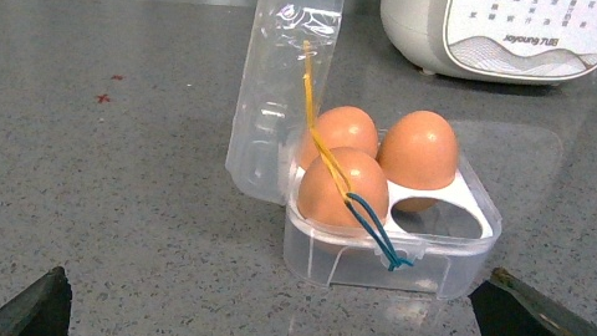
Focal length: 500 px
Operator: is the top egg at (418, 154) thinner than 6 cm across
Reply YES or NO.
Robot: YES
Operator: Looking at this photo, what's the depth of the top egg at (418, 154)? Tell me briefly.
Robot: Looks like 24.9 cm.
